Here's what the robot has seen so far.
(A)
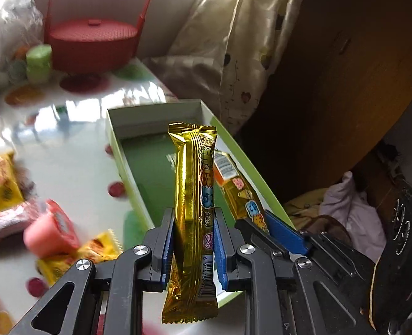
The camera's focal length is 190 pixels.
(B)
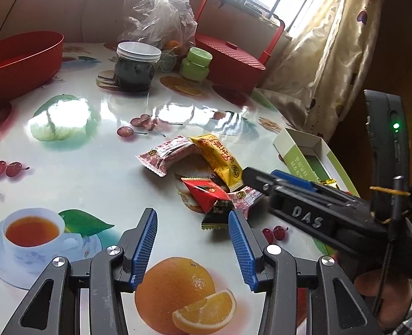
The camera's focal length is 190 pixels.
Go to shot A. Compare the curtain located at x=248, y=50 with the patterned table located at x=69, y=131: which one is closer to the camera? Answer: I'd say the patterned table.
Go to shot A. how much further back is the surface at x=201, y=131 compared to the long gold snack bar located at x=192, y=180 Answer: By about 23 millimeters.
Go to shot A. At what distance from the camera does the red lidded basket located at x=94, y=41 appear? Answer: I'd say 241 millimeters.
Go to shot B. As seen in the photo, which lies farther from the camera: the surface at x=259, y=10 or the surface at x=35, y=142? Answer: I think the surface at x=259, y=10.
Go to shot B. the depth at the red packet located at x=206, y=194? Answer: About 164 millimeters from the camera.
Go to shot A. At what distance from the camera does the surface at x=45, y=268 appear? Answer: The surface at x=45, y=268 sits about 99 millimeters away.
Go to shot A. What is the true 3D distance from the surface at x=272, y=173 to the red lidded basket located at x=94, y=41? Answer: About 967 millimeters, straight-line.
